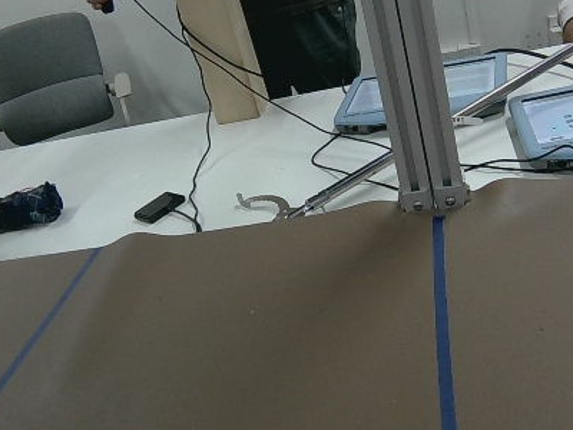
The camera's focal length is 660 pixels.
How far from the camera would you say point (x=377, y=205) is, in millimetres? 705 millimetres
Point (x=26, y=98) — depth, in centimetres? 252.2 centimetres
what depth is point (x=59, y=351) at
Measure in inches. 25.5 inches
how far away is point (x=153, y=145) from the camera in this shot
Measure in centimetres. 136.2 centimetres
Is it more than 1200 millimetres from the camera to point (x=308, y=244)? no
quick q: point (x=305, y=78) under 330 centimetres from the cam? yes
